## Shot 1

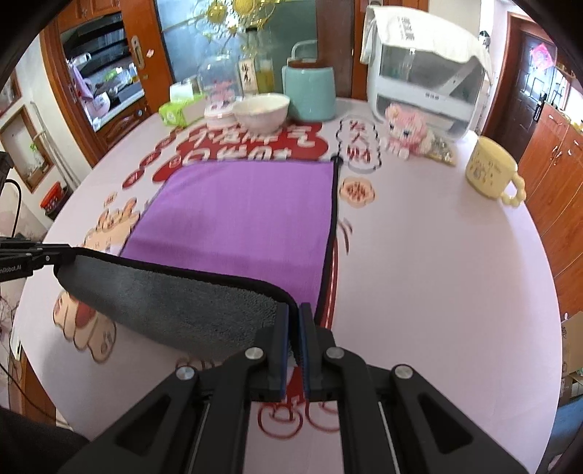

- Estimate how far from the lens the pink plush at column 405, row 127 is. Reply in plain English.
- It's about 299 mm away.
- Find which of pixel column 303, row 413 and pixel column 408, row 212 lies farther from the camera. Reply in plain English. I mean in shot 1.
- Pixel column 408, row 212 is farther.
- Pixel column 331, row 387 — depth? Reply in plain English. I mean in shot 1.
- That's 62 mm.
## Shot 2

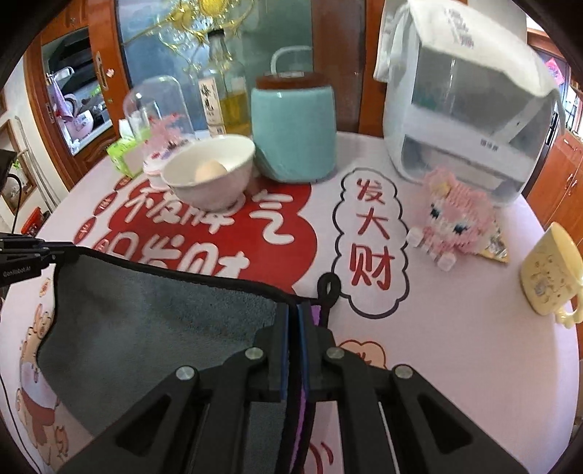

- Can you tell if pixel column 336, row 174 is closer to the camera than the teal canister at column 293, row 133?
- nope
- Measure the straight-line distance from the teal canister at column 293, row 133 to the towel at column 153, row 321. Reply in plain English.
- They're about 236 mm apart.
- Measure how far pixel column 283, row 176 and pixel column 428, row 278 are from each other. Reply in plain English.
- ~203 mm
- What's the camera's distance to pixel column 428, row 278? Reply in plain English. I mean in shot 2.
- That's 188 mm.
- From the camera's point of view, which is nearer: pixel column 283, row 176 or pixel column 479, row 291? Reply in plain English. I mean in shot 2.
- Pixel column 479, row 291 is nearer.
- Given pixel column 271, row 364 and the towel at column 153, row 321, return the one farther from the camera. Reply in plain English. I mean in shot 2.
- The towel at column 153, row 321.
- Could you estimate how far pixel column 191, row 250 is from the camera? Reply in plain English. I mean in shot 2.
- Around 222 mm.
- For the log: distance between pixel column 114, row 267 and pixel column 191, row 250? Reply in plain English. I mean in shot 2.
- That's roughly 102 mm.
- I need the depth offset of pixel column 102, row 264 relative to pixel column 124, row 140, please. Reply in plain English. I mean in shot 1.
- Approximately -370 mm.
